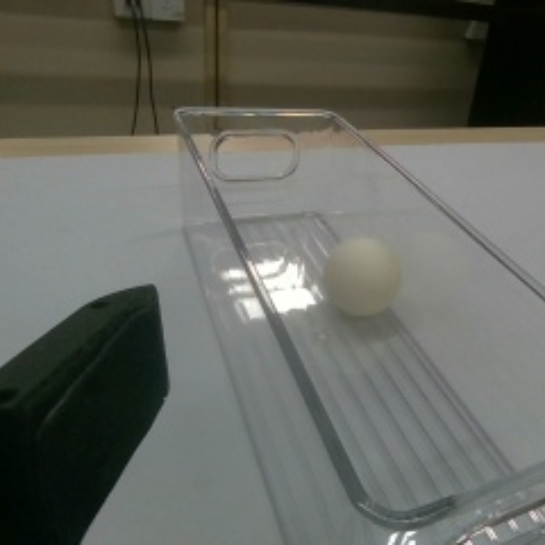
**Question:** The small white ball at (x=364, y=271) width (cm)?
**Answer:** Side to side, the width of the small white ball at (x=364, y=271) is about 4.1 cm.

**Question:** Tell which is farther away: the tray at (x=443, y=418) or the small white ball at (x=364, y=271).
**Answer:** Ranking the tray at (x=443, y=418) and the small white ball at (x=364, y=271) by depth, the farther comes out as the small white ball.

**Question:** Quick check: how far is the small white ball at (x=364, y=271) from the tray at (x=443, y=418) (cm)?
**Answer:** The Euclidean distance from the small white ball at (x=364, y=271) to the tray at (x=443, y=418) measures 8.1 cm.

